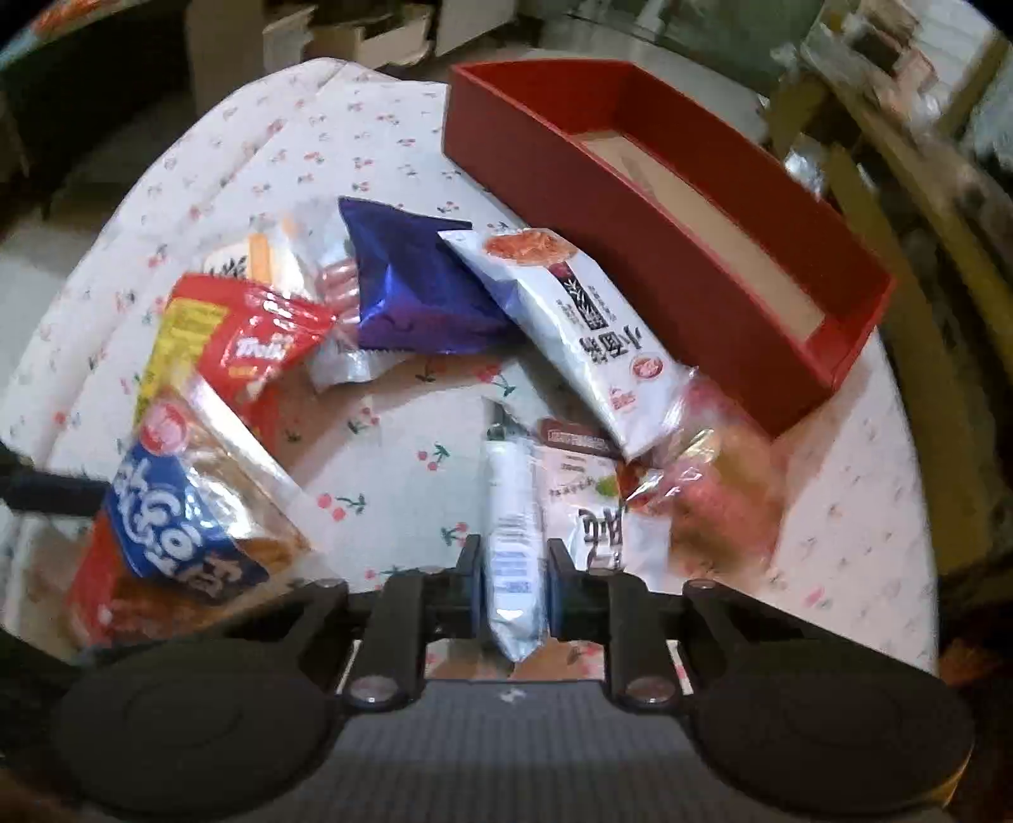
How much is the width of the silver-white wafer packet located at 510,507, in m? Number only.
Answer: 0.016
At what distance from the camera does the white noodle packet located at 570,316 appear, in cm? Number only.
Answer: 19.8
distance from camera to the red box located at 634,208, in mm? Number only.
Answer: 203
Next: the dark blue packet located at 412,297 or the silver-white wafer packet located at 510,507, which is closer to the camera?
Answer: silver-white wafer packet
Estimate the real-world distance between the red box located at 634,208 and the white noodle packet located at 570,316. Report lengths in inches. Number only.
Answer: 2.6
